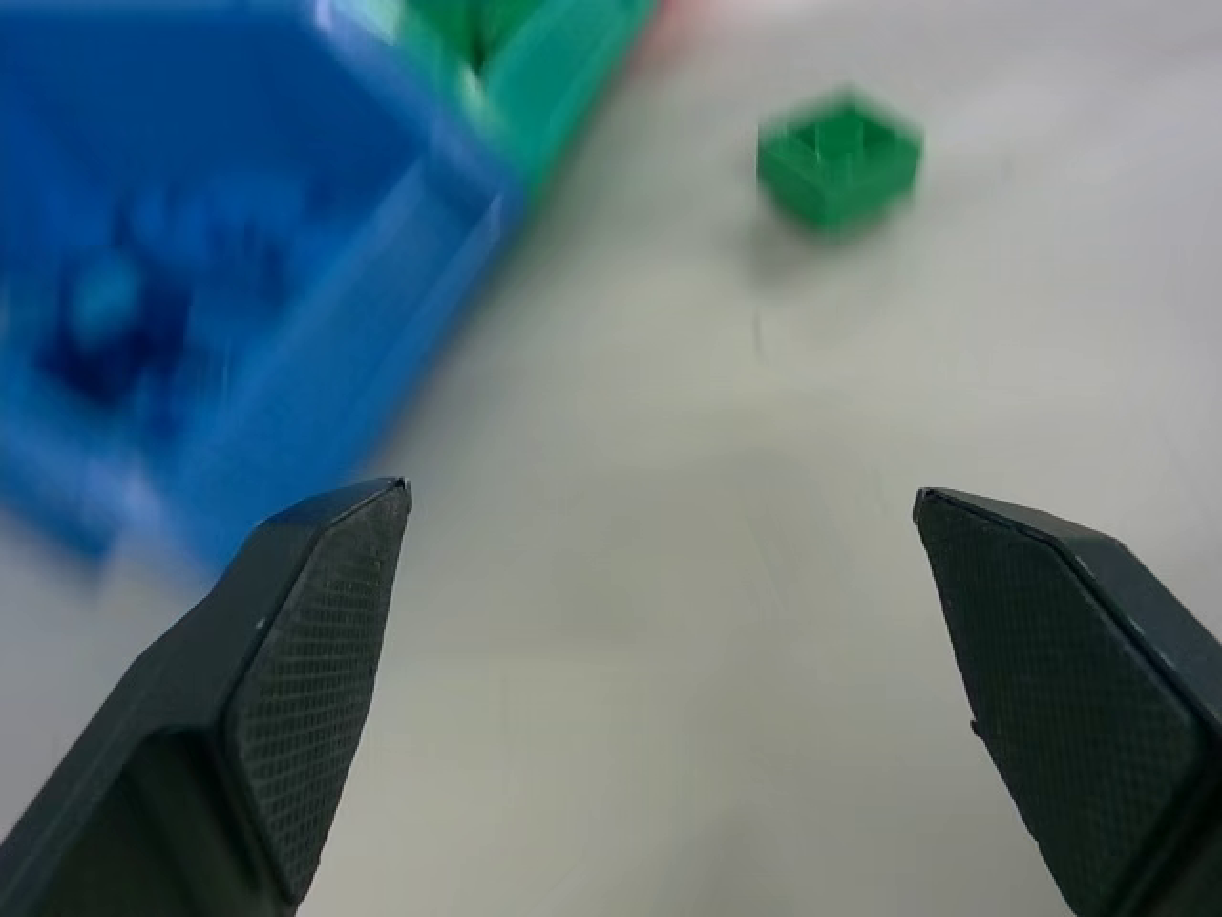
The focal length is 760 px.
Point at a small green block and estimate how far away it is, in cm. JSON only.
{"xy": [842, 157], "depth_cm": 20.1}
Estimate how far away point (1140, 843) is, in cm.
6.1
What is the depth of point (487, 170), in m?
0.178
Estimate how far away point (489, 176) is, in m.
0.178
